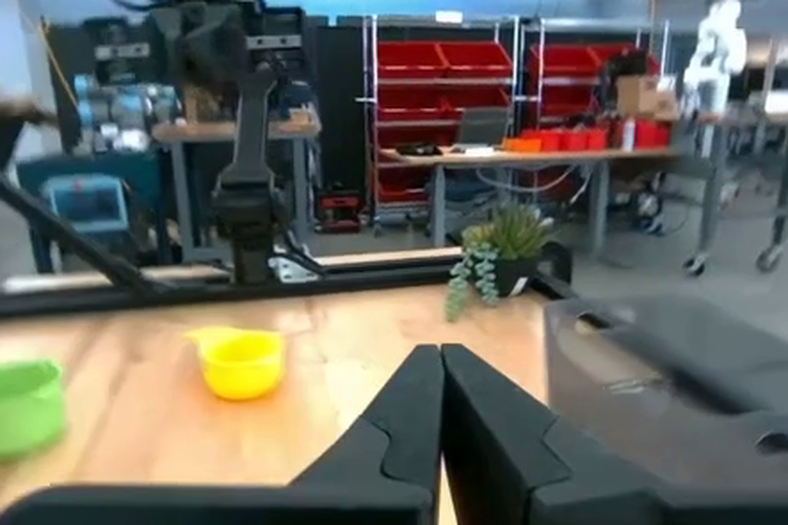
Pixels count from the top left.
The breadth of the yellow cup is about 2.7 in.
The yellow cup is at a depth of 20.3 in.
